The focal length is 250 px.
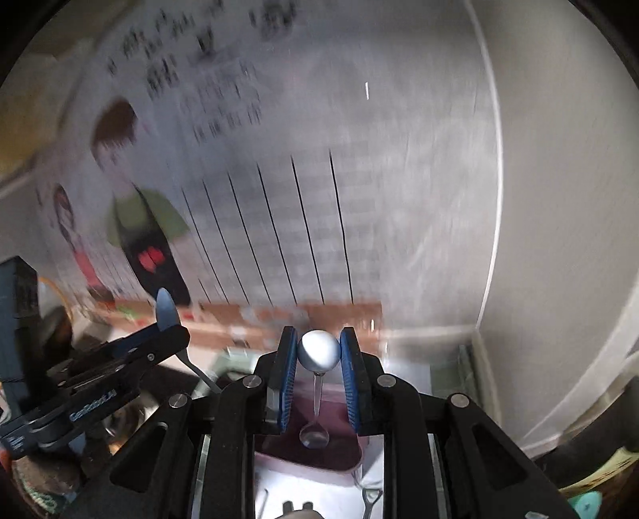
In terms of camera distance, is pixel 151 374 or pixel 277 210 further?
pixel 151 374

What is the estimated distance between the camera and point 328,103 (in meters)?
0.20

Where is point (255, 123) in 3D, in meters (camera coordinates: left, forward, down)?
(0.068, 0.224, -0.159)

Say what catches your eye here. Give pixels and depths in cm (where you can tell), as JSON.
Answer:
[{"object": "metal spoon", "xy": [318, 351], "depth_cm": 11.0}, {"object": "purple utensil holder", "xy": [340, 459], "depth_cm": 16.7}, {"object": "blue spoon", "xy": [165, 308], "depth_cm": 16.4}, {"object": "jar", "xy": [587, 507]}]

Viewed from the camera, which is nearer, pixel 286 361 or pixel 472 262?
pixel 286 361

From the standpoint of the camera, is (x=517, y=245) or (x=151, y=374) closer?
(x=517, y=245)

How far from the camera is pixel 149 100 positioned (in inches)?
8.45

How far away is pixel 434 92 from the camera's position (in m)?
0.17

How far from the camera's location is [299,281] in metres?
0.33

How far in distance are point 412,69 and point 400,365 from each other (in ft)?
1.27

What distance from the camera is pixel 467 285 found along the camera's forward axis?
0.908 ft

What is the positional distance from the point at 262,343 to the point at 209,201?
24.9cm

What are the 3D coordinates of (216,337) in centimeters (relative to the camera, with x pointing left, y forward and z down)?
(19.7, 43.3, 12.8)

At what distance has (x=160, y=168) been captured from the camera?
27.2 cm

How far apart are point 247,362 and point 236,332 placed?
2.32 inches

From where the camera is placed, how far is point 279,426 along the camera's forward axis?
0.214 feet

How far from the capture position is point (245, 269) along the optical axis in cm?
33.7

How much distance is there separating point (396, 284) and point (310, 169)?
0.17m
